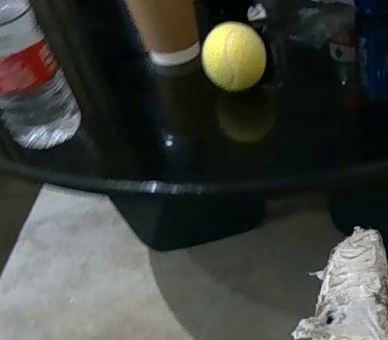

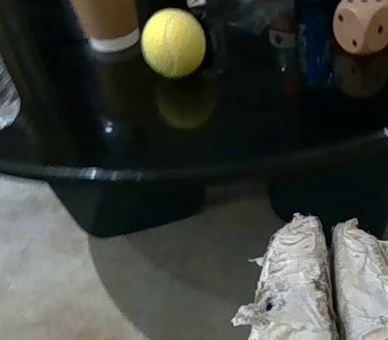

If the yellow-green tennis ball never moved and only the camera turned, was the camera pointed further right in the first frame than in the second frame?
No.
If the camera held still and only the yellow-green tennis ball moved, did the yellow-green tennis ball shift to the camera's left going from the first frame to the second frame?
Yes.
